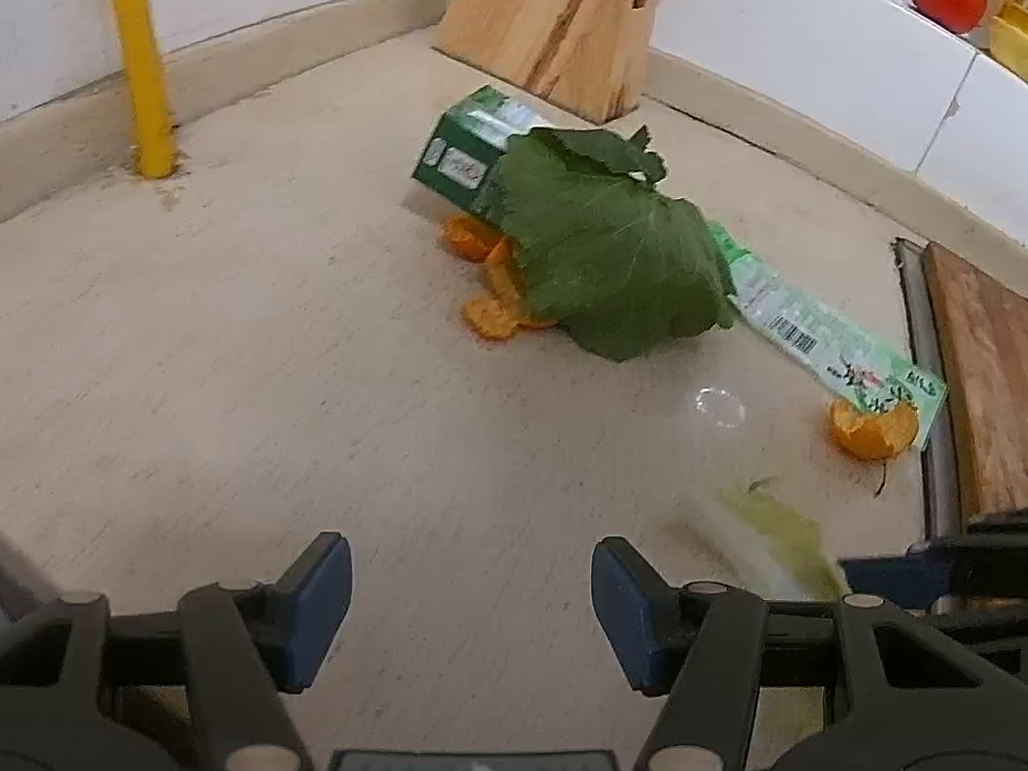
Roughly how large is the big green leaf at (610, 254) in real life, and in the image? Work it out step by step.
Physical size ≈ 10.2 cm
Opposite edges: (554, 130), (653, 348)
Size in the image = √((653 - 554)² + (348 - 130)²) = 239 px
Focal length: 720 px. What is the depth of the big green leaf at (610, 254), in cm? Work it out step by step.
Distance from the camera = focal length × physical size / size in the image = 720 × 10.2 / 239 = 30.7 cm
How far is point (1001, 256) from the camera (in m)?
0.493
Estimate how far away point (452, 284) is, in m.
0.316
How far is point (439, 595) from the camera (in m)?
0.207
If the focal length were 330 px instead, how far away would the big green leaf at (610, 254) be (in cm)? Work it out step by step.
Distance from the camera = focal length × physical size / size in the image = 330 × 10.2 / 239 = 14.1 cm
